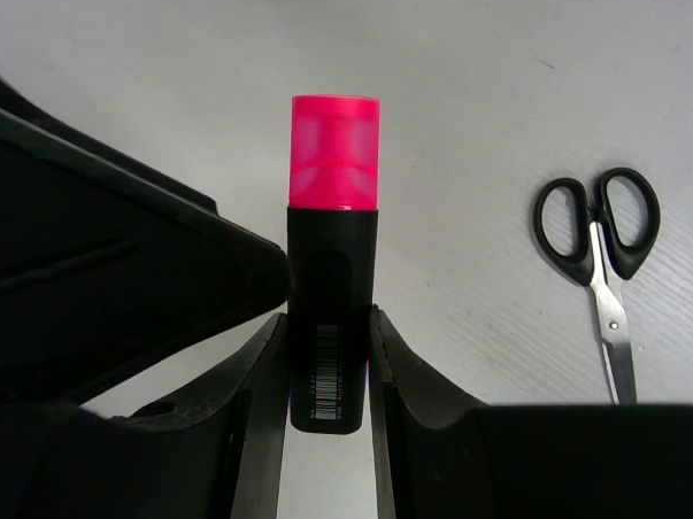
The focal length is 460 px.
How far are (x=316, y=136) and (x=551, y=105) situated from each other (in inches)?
7.74

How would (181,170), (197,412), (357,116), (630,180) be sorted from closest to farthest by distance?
1. (197,412)
2. (357,116)
3. (630,180)
4. (181,170)

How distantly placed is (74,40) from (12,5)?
67 millimetres

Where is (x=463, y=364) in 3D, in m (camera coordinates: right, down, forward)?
(0.070, 0.063, 0.270)

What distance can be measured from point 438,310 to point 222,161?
174 millimetres

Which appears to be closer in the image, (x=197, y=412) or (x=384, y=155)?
(x=197, y=412)

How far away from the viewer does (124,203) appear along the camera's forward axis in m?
0.08

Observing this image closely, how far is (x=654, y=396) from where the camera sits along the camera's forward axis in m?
0.25

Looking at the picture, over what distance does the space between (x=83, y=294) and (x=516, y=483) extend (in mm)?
81

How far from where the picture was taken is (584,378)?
0.835 ft

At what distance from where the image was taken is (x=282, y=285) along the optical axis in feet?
0.34

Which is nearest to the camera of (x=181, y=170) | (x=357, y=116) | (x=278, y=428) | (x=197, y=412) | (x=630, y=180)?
(x=197, y=412)

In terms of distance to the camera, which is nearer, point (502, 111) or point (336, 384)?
point (336, 384)

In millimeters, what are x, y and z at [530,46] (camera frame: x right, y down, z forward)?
(109, -126, 267)

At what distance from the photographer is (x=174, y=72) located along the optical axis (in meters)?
0.32

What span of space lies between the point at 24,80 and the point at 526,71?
36.7 centimetres

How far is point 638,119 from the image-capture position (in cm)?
25.3

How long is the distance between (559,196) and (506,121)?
54mm

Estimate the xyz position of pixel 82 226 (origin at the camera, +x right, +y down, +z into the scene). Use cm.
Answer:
(-4.7, -0.6, 8.1)

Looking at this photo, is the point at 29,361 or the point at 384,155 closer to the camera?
the point at 29,361

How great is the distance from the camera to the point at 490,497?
30mm

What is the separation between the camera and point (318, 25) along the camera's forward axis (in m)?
0.30

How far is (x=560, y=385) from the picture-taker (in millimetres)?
257
